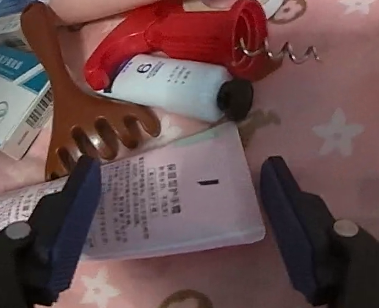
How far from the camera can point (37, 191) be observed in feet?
0.462

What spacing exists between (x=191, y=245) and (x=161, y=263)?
0.023m

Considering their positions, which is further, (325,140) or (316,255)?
(325,140)

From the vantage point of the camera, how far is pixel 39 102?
186 millimetres

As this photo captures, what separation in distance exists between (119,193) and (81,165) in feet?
0.080

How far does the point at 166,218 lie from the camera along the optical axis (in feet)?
0.394

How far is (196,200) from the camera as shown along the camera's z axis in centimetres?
12.1

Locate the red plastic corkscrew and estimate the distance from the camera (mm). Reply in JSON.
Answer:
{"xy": [192, 36], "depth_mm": 145}

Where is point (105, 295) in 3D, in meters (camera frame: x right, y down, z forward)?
(-0.034, 0.061, 0.131)

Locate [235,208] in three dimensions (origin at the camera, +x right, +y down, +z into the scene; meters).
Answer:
(0.016, 0.019, 0.116)

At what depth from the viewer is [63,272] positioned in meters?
0.080

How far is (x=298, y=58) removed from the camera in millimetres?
144

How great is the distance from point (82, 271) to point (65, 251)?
0.065 meters

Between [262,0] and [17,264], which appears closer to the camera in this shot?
[17,264]

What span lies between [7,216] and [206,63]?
111mm

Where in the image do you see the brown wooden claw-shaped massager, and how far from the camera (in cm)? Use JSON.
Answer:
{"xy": [76, 113], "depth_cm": 15.9}

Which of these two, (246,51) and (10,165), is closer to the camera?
(246,51)

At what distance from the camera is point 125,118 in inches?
6.09

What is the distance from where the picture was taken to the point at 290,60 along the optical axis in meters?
0.146
